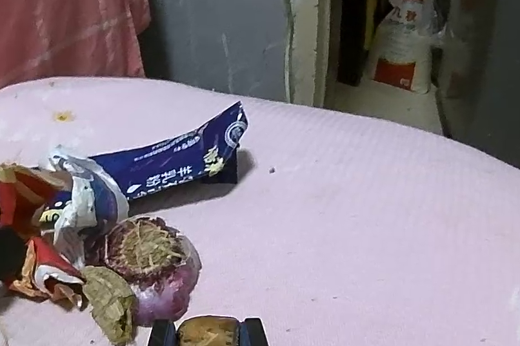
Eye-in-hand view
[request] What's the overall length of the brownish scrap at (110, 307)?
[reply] 2.9 centimetres.
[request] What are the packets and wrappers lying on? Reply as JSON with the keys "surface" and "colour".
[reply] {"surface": "cloth-covered table", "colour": "pink"}
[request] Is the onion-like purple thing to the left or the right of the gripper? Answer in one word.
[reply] Left
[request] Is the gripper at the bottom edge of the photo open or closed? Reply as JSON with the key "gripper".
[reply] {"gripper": "open"}
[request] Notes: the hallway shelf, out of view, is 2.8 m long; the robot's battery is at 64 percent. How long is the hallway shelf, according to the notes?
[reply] The notes say the hallway shelf is 2.8 m long.
